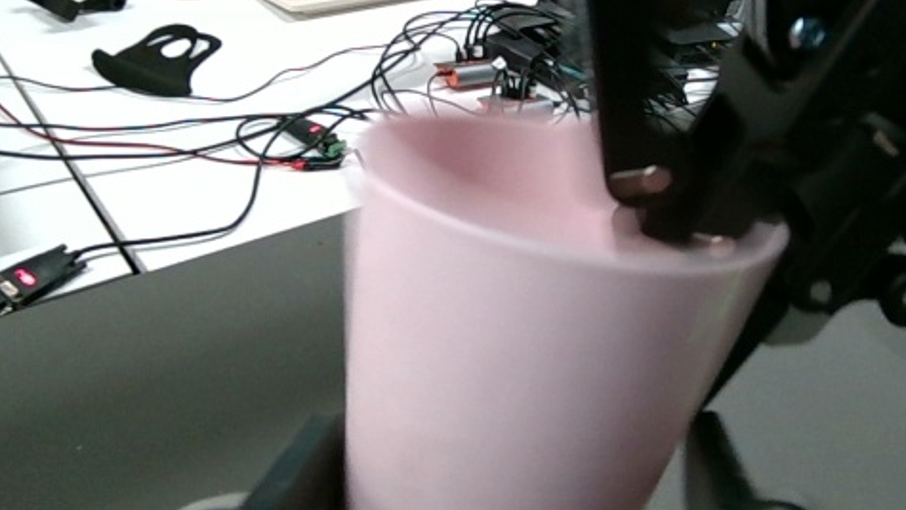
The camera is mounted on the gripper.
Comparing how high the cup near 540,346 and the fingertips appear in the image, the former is higher.
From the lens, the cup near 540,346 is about 10.7 centimeters away.
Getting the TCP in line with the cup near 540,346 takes 0.7 centimeters to the right and 4.5 centimeters up.
